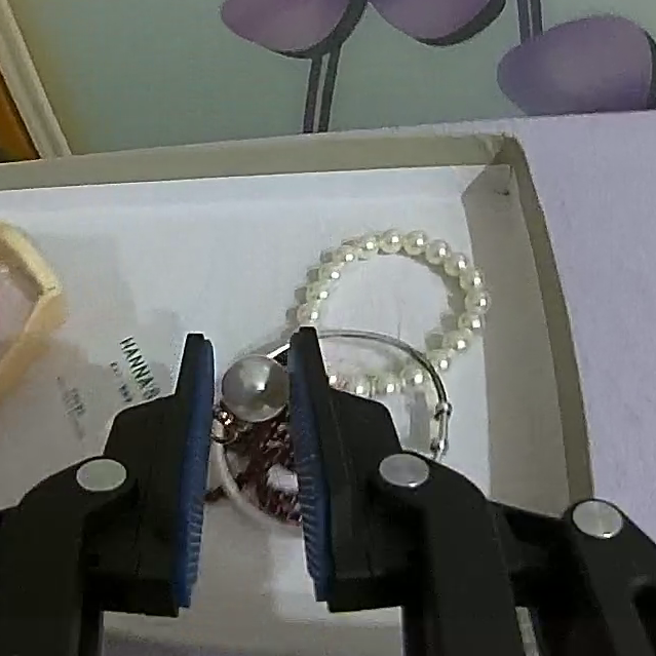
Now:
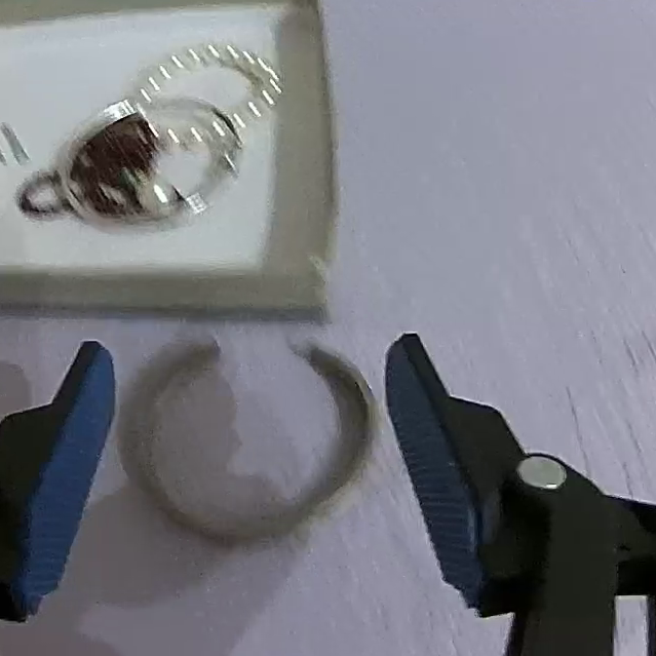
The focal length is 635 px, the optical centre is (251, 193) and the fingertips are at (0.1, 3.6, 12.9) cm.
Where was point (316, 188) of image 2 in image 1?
[560, 477]
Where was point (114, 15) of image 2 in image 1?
[254, 175]
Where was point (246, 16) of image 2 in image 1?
[428, 181]
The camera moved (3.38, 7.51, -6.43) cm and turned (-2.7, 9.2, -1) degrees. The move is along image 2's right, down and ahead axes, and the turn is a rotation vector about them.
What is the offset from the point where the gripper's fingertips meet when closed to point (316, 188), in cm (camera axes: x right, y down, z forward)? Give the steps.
Same point in image 1: (560, 477)
Lens distortion: too large to triangulate
Depth by eye: about 22.7 cm
Right of the camera = (x - centre x) * depth / focal length = (316 - 251) * 22.7 / 635 = 2.3 cm
Down from the camera = (y - centre y) * depth / focal length = (188 - 193) * 22.7 / 635 = -0.2 cm
From the fingertips = (right, down, depth) - fingertips = (2.3, -0.2, 22.7) - (0.1, 3.6, 12.9) = (2.2, -3.8, 9.8) cm
Between the fingers? no
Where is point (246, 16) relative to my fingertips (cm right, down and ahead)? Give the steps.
Same point in image 1: (428, 181)
Lens distortion: small
With the camera's turn undone = (428, 181) rotated by (2.7, -9.2, 1) degrees = (323, 154)
Shift in y = 154 - 16 = 138 px
Pixels from centre = 154 - 193 = -39 px
Depth = (focal length * move down - pixels from centre * move ahead) / shift = (635 * 7.51 - (-39) * (-6.43)) / 138 = (4768.85 - 250.77) / 138 = 4518.08 / 138 = 32.7 cm
Right of the camera: about -0.2 cm
Down from the camera: about -9.4 cm
From the fingertips = (right, down, depth) - fingertips = (-0.2, -9.4, 32.7) - (0.1, 3.6, 12.9) = (-0.3, -13.0, 19.8) cm
Between the fingers? no
